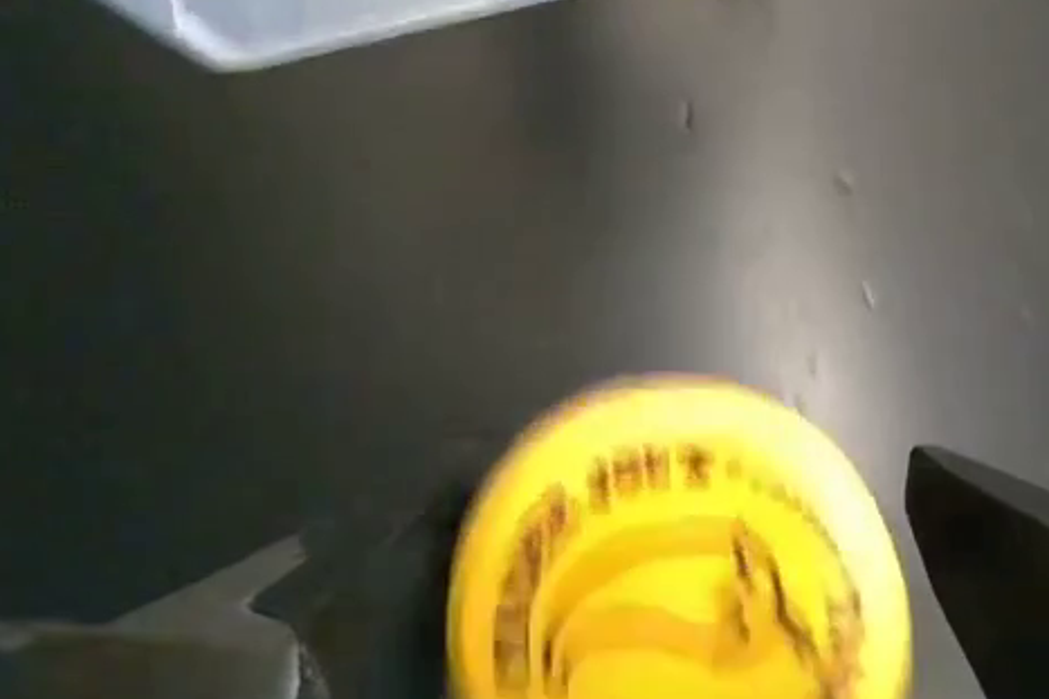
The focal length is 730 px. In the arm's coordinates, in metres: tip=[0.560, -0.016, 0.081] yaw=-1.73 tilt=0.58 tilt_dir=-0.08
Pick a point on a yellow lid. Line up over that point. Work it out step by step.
Yellow lid: pixel (677, 569)
Where the gripper would land: (704, 474)
Error right in the picture: about -0.004 m
Error up in the picture: about -0.012 m
Picture right, in the arm's axes = (cos(yaw), sin(yaw)) = (cos(-1.73), sin(-1.73)) = (-0.159, -0.987)
Picture up, in the arm's axes = (-sin(yaw), cos(yaw)) = (0.987, -0.159)
Move = error right * picture right + error up * picture up = -0.004 * (-0.159, -0.987) + (-0.012) * (0.987, -0.159) = (-0.011, 0.006) m
Target = tip + move = (0.560, -0.016) + (-0.011, 0.006) = (0.549, -0.010) m
Distance to move = sqrt((-0.011)^2 + 0.006^2) = 0.013 m
Lined up before moving (within 0.02 m)? 0.013 < 0.02, so yes
